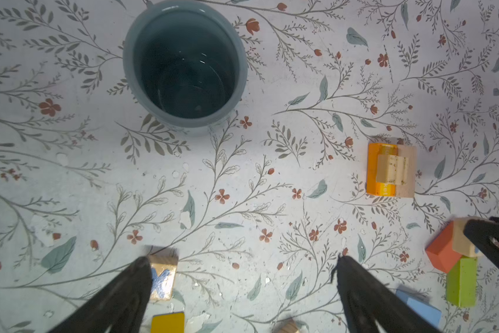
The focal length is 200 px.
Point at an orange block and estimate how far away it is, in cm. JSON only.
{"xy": [443, 256], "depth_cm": 25.3}
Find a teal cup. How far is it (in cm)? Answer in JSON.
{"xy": [184, 52], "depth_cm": 17.7}
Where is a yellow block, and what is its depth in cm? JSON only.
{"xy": [172, 321], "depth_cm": 18.8}
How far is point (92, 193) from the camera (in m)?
0.18
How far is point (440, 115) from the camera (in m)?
0.27
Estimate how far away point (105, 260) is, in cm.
18.0
